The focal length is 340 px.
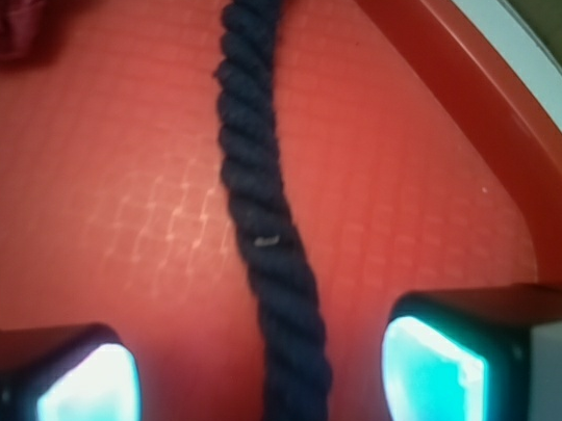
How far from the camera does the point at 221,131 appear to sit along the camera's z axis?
10.2 centimetres

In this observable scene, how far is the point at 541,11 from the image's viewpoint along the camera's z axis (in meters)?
0.13

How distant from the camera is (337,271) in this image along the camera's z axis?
9.9cm

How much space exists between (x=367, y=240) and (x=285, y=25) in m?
0.08

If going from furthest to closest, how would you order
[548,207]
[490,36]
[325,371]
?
[490,36] > [548,207] > [325,371]

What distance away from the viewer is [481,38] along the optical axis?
0.11 m

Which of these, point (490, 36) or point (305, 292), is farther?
point (490, 36)

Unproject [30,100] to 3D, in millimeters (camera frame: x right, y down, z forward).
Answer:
(-80, -36, 103)

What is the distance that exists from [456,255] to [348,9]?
0.09 metres

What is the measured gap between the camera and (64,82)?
0.347 feet

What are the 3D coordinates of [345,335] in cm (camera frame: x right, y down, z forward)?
(1.8, 3.5, 9.5)

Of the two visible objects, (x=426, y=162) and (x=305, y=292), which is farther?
(x=426, y=162)

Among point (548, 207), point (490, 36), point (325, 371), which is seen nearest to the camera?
point (325, 371)

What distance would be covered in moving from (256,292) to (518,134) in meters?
0.09

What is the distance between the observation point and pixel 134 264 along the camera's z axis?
0.09 m

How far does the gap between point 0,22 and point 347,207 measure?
0.12 meters

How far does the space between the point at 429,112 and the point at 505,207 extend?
39mm

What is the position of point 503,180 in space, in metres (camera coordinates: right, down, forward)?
(0.071, -0.010, 0.110)

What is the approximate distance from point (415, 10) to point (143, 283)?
4.71 inches

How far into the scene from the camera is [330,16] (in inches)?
4.73

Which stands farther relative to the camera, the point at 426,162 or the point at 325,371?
the point at 426,162

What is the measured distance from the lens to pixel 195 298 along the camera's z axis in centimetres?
9.3

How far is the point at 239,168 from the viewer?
9.6 cm
